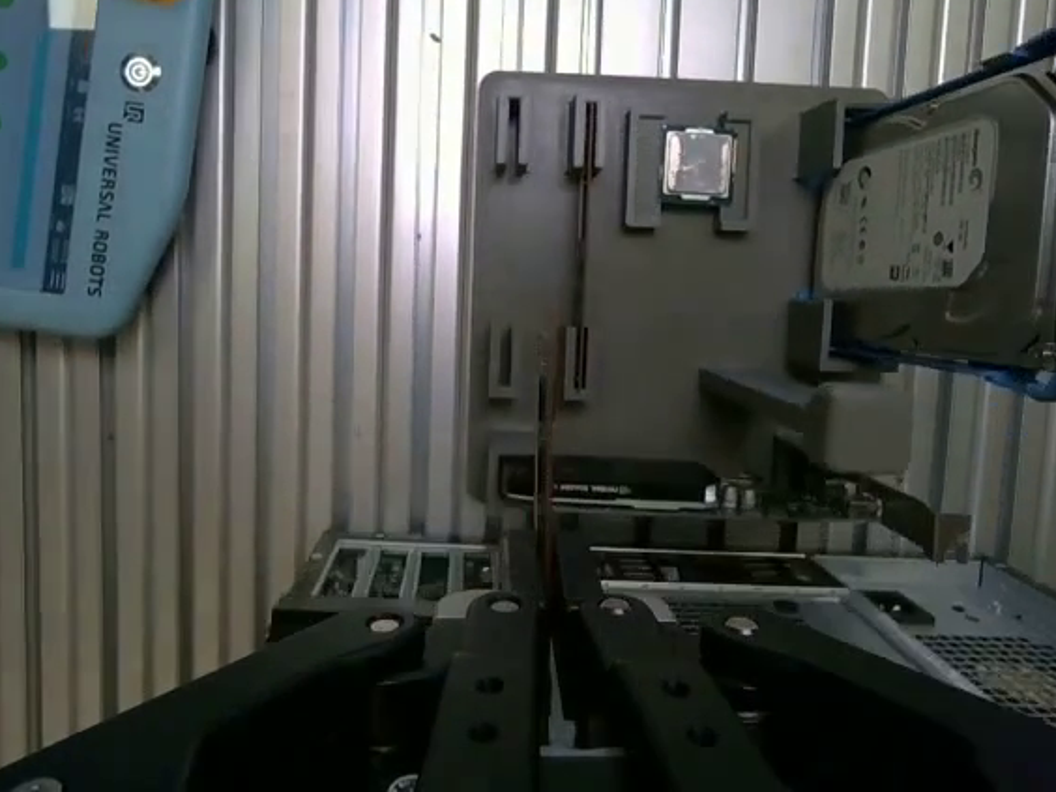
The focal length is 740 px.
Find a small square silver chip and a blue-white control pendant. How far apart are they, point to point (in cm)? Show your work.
Small square silver chip: at (699, 163), depth ≈ 35.4 cm
Blue-white control pendant: at (21, 100), depth ≈ 33.2 cm
Difference across the image ≈ 31.4 cm
Depth difference = 35.4 − 33.2 = 2.2 cm
Total distance = √(difference across the image² + depth difference²) = √(31.4² + 2.2²) = 31.5 cm
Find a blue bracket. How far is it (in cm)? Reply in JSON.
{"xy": [1051, 42], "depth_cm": 23.0}
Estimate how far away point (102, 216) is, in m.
0.333
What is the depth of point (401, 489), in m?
0.383
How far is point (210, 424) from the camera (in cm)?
37.6
